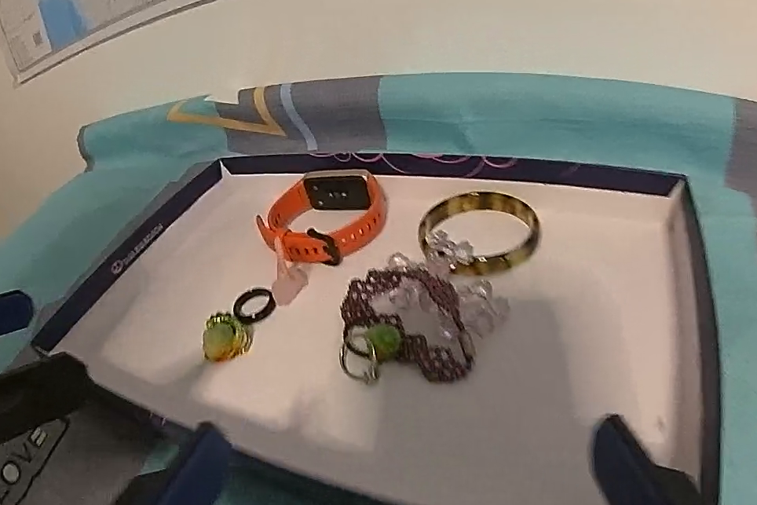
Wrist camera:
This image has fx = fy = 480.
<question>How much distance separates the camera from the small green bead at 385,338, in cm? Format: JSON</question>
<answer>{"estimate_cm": 18.9}</answer>
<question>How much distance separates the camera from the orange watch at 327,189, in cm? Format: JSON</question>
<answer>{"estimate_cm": 27.2}</answer>
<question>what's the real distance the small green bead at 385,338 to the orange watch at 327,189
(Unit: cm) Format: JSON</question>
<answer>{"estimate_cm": 12.0}</answer>
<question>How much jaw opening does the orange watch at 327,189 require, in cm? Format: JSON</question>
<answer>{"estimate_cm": 6.6}</answer>
